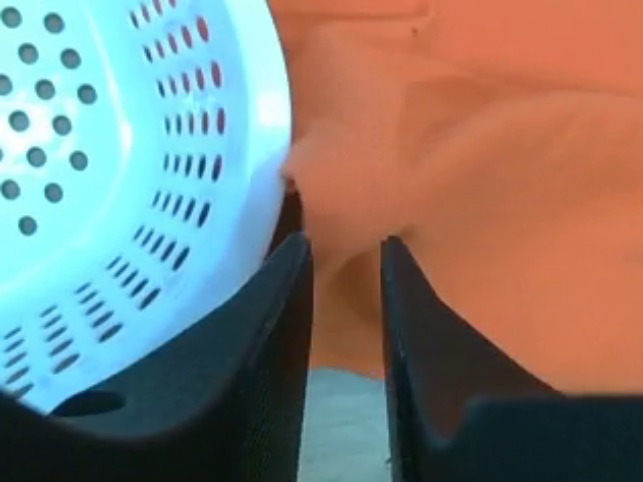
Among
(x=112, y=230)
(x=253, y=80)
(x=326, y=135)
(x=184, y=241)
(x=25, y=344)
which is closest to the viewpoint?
(x=253, y=80)

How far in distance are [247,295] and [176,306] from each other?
8.2 centimetres

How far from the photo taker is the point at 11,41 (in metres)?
0.246

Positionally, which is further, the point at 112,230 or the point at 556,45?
the point at 556,45

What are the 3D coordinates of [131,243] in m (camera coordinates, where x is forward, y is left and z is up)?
(0.242, 0.056, 0.000)

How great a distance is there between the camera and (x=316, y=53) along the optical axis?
277 mm

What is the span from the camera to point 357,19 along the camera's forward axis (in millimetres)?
280

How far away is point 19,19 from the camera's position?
0.249 m

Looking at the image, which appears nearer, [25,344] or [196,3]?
[196,3]

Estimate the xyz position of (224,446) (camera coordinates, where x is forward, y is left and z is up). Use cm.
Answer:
(6.7, 0.8, -1.7)

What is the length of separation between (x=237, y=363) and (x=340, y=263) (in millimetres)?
194

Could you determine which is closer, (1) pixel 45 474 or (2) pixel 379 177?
(1) pixel 45 474

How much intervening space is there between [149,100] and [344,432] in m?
0.132

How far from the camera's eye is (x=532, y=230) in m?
0.304

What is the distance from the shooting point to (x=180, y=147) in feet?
0.750

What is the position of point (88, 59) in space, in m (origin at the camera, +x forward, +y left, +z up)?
(0.253, 0.074, 0.058)

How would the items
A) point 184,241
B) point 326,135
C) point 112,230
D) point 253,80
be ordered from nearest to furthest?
point 253,80
point 184,241
point 112,230
point 326,135

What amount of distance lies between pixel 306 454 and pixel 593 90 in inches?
6.98

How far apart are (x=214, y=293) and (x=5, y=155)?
101mm

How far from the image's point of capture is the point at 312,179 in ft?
0.913

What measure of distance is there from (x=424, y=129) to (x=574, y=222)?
7.4 centimetres

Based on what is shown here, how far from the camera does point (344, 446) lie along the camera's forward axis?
28.7 centimetres

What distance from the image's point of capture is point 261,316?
0.343 feet
